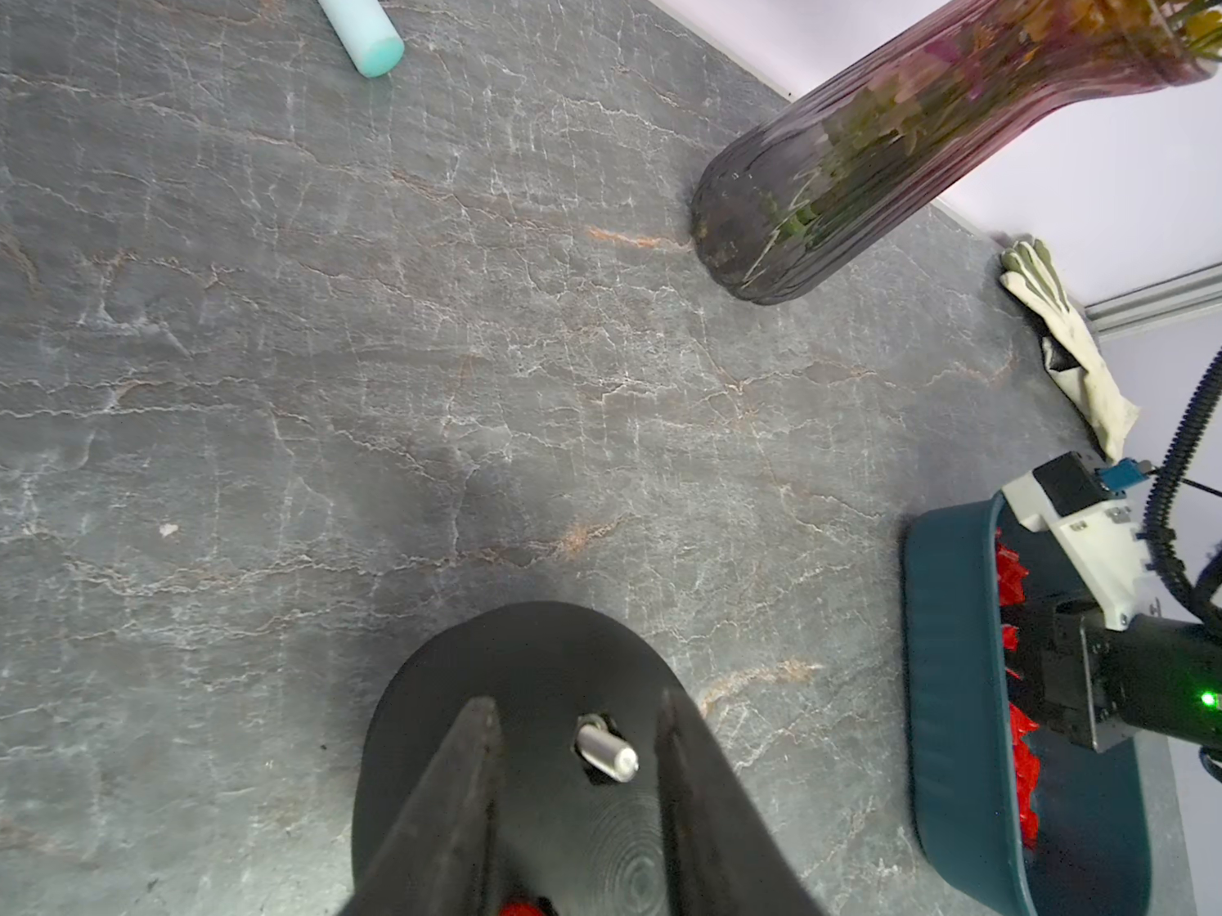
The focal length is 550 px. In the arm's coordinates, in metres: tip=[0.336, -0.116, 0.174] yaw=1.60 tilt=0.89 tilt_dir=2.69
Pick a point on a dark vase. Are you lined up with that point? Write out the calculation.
Dark vase: at (1055, 34)
Going straight down, the gripper lands at: (380, 653)
Offset right in the image ≈ 0.192 m
Offset up in the image ≈ 0.212 m
Image right, in the arm's axes = (cos(yaw), sin(yaw)) = (cos(1.60), sin(1.60)) = (-0.029, 1.000)
Image up, in the arm's axes = (-sin(yaw), cos(yaw)) = (-1.000, -0.029)
Move = offset right × image right + offset up × image up = 0.192 × (-0.029, 1.000) + 0.212 × (-1.000, -0.029) = (-0.218, 0.186) m
New position = tip + move = (0.336, -0.116) + (-0.218, 0.186) = (0.118, 0.070) m
Distance to move = √((-0.218)² + 0.186²) = 0.287 m
Lined up (within 0.02 m)? 0.287 ≥ 0.02, so no
